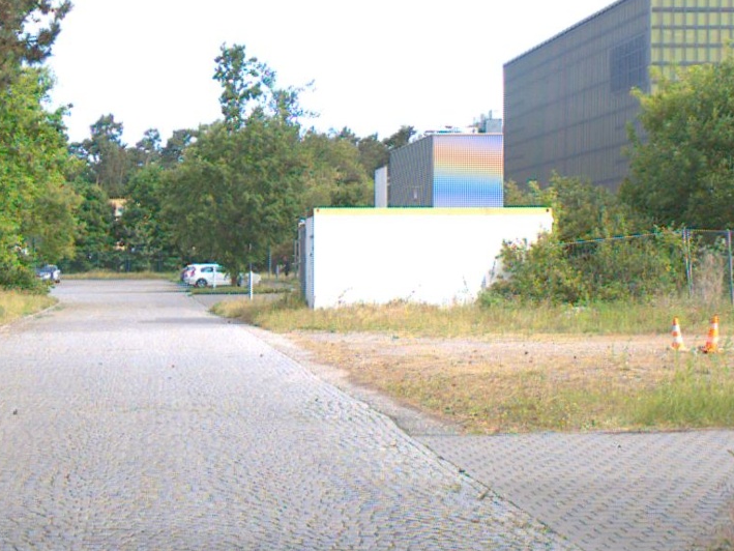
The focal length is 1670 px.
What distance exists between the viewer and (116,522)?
9.89 meters

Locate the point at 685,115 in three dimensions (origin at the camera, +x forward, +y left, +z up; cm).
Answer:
(4581, -848, 409)

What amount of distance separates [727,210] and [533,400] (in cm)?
2599

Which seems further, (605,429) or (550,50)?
(550,50)

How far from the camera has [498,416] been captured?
17.1 metres

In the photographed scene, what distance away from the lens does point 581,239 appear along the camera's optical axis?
44084 millimetres

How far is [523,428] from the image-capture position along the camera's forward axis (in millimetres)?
16404

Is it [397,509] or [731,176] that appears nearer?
[397,509]

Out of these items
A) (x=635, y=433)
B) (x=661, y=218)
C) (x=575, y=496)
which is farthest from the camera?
(x=661, y=218)

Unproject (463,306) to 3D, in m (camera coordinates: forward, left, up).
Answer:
(41.17, -2.31, -0.70)

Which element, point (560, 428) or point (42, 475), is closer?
point (42, 475)

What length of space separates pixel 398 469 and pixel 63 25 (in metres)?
12.4

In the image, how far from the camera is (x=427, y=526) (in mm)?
9917

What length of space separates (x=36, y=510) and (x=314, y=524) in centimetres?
176

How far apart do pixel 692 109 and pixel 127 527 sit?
37.0 metres

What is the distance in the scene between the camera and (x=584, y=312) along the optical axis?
37.6 meters

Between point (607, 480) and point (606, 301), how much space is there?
90.4 ft

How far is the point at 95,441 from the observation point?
14411 mm

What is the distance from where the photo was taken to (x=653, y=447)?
14197 millimetres

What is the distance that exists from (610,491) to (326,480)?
6.42 ft

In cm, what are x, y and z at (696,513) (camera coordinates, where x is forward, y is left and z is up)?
(1076, -206, -142)

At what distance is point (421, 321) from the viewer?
38554mm

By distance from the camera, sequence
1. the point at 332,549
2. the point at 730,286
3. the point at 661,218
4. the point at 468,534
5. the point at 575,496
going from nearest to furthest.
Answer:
the point at 332,549 < the point at 468,534 < the point at 575,496 < the point at 730,286 < the point at 661,218
